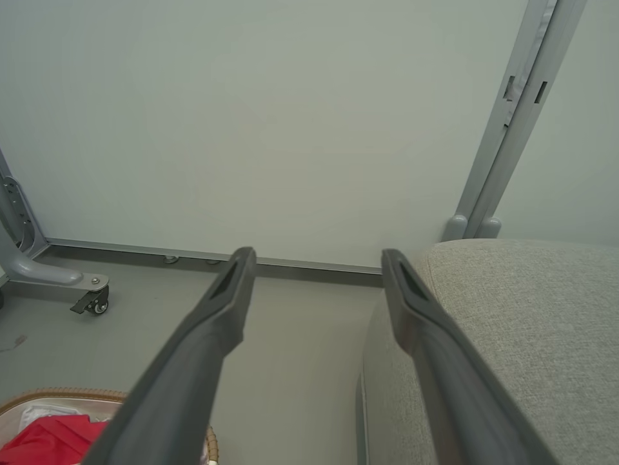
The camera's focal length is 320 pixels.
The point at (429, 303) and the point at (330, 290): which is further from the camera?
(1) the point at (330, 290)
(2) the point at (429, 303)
1

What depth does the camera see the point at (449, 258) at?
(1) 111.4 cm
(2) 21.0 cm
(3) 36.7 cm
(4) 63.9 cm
3

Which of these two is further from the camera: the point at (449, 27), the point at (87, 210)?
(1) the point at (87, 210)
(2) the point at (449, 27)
1

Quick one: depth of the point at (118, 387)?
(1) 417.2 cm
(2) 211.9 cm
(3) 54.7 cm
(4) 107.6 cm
3

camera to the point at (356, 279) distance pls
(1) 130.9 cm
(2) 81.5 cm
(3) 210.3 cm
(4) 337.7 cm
2

